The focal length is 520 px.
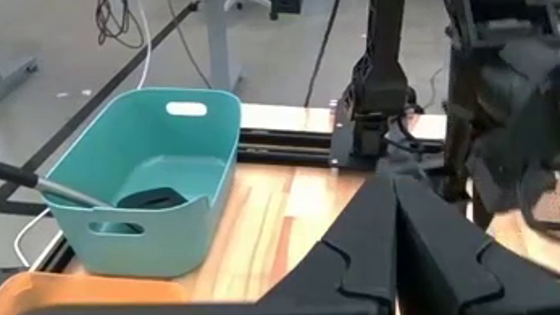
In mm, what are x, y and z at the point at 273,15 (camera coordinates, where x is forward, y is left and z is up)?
(3727, 39, 1024)

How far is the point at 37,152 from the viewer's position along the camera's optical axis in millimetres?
2440

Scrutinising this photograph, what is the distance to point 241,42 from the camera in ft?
11.141

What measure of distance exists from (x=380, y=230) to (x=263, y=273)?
1.931ft

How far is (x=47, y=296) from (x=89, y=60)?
2885mm

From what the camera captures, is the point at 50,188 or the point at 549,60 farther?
the point at 50,188

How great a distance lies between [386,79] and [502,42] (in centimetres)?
34.5

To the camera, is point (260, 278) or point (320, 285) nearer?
point (320, 285)

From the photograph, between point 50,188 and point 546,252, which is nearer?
point 50,188

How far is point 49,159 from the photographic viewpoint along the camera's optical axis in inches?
94.52

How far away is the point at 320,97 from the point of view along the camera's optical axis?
2.783 metres

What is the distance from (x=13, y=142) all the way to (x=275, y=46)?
1570 millimetres

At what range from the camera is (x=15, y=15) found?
12.697 feet

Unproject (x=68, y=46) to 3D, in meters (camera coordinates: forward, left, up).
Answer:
(3.408, 1.313, 0.707)

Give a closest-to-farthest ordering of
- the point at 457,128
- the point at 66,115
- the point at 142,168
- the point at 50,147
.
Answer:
the point at 457,128
the point at 142,168
the point at 50,147
the point at 66,115

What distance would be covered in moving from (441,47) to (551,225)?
9.125 feet

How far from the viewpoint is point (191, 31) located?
3518 millimetres

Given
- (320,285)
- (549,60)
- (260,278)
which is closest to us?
(320,285)

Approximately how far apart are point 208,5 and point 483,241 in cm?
262.3

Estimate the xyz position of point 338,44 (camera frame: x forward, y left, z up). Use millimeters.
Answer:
(3353, -385, 739)

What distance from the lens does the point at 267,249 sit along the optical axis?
68.5 cm

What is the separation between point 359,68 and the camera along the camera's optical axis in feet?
2.465

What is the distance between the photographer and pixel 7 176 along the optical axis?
56.9 centimetres
